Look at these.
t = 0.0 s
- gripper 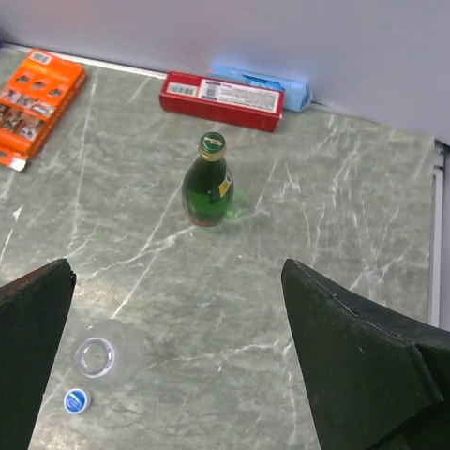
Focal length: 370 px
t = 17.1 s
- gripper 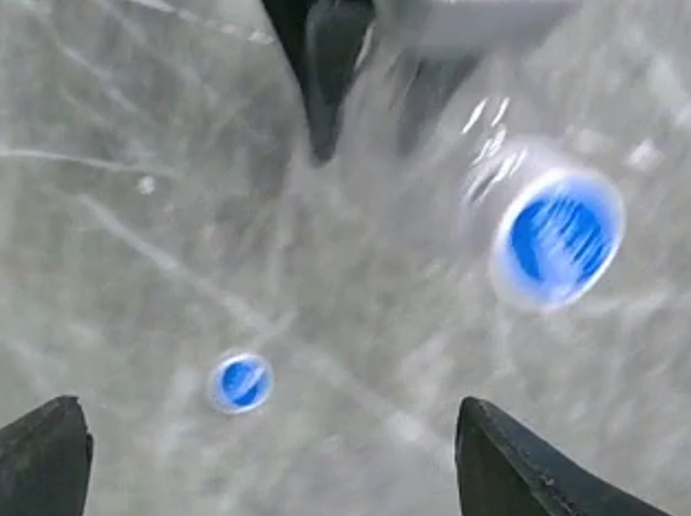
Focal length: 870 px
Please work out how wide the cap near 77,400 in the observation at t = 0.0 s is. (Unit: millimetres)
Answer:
30 millimetres
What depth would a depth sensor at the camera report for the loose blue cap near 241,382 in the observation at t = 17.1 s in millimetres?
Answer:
443 millimetres
